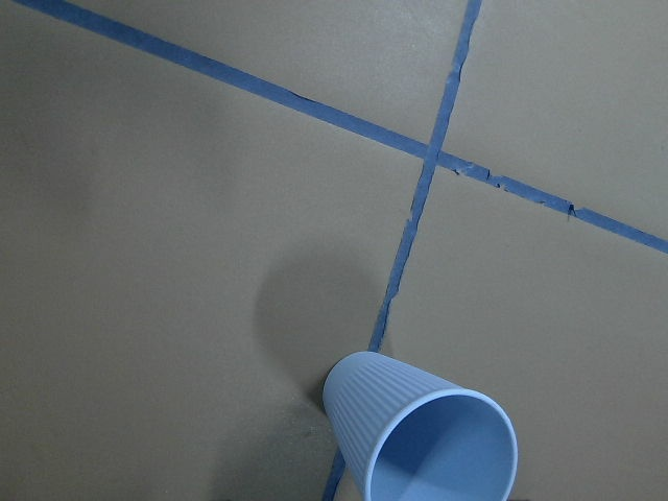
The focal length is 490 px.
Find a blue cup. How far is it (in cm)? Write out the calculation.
Pixel: (449, 430)
Edge pixels: (333, 426), (511, 426)
Apparent size = 511 − 333 = 178 px
Real size ≈ 9.6 cm
Depth = focal length × real size ÷ apparent size = 490 × 9.6 ÷ 178 = 26.4 cm
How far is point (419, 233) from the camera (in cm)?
33.1
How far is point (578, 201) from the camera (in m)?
0.372
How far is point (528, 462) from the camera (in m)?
0.382
